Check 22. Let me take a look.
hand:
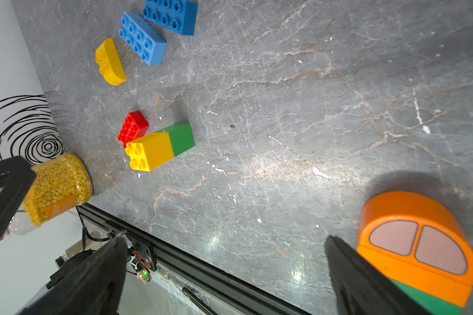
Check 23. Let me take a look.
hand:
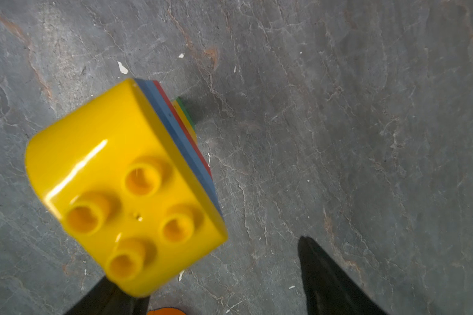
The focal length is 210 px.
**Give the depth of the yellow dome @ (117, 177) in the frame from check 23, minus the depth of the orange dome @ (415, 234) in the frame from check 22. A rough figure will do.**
-4 in.

